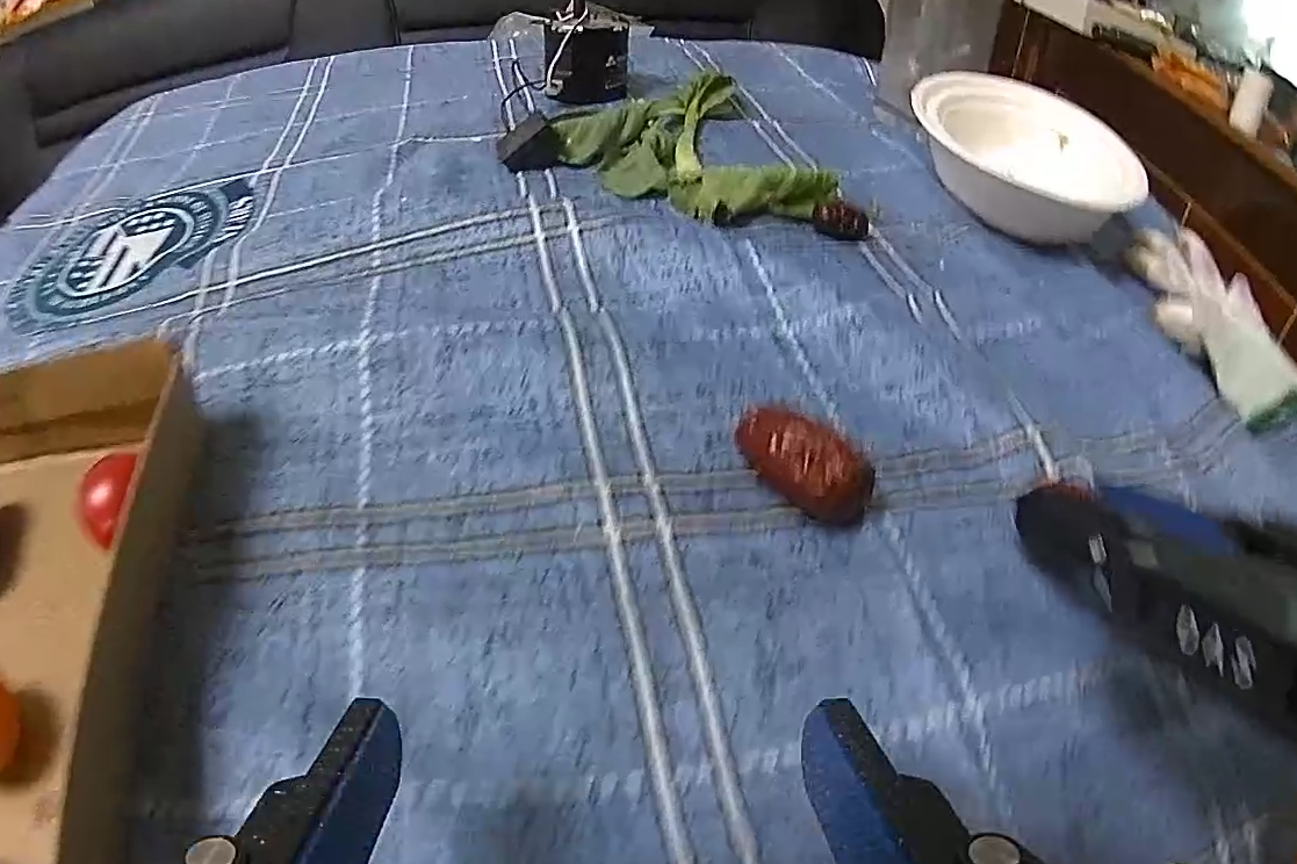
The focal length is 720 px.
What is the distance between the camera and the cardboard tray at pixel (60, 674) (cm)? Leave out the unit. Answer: 15.7
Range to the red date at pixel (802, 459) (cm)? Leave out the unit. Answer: 19.4
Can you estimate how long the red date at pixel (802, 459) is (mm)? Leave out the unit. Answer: 45
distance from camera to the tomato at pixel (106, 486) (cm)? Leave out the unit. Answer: 17.0
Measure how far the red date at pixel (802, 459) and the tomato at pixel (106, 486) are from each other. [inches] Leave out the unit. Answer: 7.9
